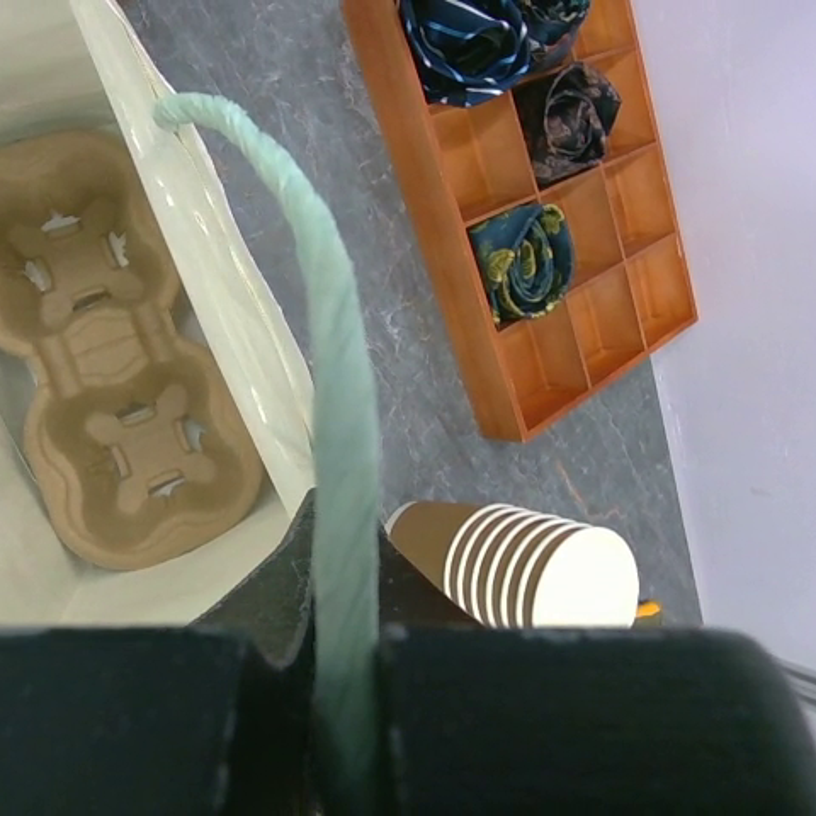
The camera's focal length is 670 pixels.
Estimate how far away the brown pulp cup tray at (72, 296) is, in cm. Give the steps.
Actual size ≈ 20.3 cm
Edges: (11, 144), (182, 554)
Size in pixels = √((182 - 11)² + (554 - 144)²) = 444 px
Distance = focal length · actual size / size in pixels = 670 · 20.3 / 444 = 30.6 cm
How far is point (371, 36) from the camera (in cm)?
45.6
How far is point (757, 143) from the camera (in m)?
0.542
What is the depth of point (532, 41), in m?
0.458
